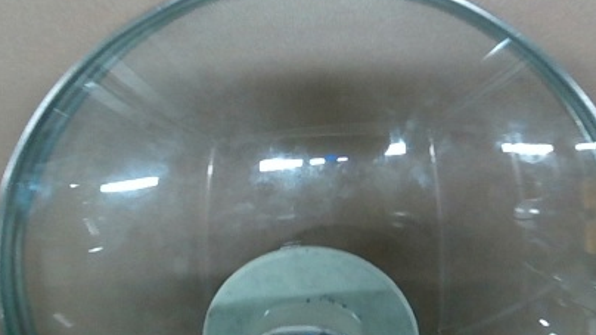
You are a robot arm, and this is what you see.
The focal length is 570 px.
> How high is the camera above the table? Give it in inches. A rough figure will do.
8
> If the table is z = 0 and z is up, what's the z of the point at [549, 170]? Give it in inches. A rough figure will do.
0
